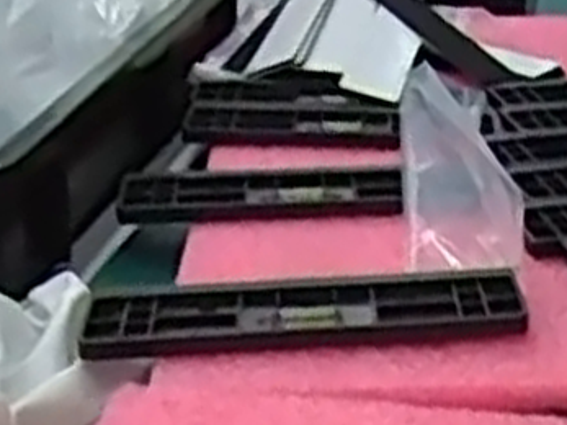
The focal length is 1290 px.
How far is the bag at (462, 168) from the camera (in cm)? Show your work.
Edges: (426, 64), (433, 270)
Physical span: about 9.3 cm
Apparent span = sqrt((433 - 426)^2 + (270 - 64)^2) = 206 px
Depth = focal length * physical span / apparent span = 1290 * 9.3 / 206 = 58.2 cm
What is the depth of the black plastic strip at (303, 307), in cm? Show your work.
Edges: (84, 326), (525, 302)
Physical span: about 16.3 cm
Apparent span = sqrt((525 - 84)^2 + (326 - 302)^2) = 442 px
Depth = focal length * physical span / apparent span = 1290 * 16.3 / 442 = 47.6 cm
